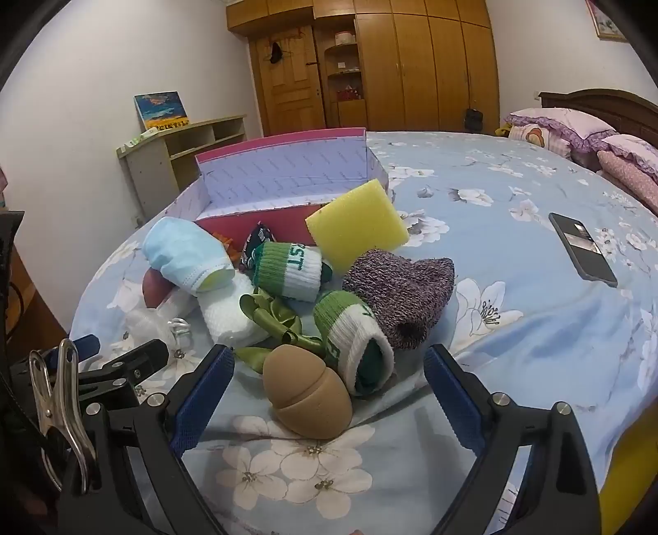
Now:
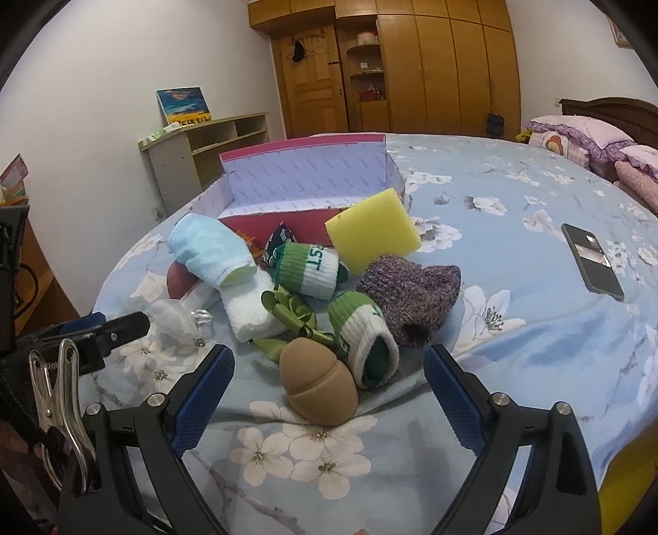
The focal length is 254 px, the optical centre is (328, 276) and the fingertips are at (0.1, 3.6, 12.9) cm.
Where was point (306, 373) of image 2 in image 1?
[294, 383]
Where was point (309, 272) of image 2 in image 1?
[291, 272]
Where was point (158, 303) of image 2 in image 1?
[134, 313]
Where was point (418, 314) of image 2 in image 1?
[412, 312]
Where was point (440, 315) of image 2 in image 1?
[435, 311]
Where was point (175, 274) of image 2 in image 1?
[151, 282]
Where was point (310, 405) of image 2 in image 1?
[300, 419]
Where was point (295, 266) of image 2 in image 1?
[275, 267]
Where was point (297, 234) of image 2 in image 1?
[276, 233]
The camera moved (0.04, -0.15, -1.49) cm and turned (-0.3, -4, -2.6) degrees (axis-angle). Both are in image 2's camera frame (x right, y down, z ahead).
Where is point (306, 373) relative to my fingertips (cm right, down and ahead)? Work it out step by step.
Same point in image 1: (294, 383)
Lens distortion: small
Without the rotation = (294, 383) rotated by (0.3, 4, 2.6) degrees = (307, 379)
Shift in y = 379 − 373 = 6 px, too small to triangulate
Depth by eye ≈ 13.0 cm
Right of the camera ≈ -1.2 cm
Down from the camera ≈ 5.2 cm
From the fingertips = (right, down, depth) − fingertips = (-1.2, 5.2, 13.0) − (0.1, 3.6, 12.9) = (-1.3, 1.6, 0.1) cm
Would the fingertips close on that exact spot? maybe
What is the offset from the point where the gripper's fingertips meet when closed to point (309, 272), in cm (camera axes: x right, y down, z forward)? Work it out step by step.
Same point in image 1: (291, 272)
Lens distortion: small
Without the rotation = (291, 272) rotated by (0.3, 4, 2.6) degrees = (309, 269)
Shift in y = 269 − 272 = -3 px, too small to triangulate
Depth by eye ≈ 20.5 cm
Right of the camera = (x − centre x) × depth / focal length = (309 − 328) × 20.5 / 254 = -1.5 cm
Down from the camera = (y − centre y) × depth / focal length = (272 − 276) × 20.5 / 254 = -0.3 cm
From the fingertips = (right, down, depth) − fingertips = (-1.5, -0.3, 20.5) − (0.1, 3.6, 12.9) = (-1.6, -3.9, 7.6) cm
Would the fingertips close on that exact spot? no
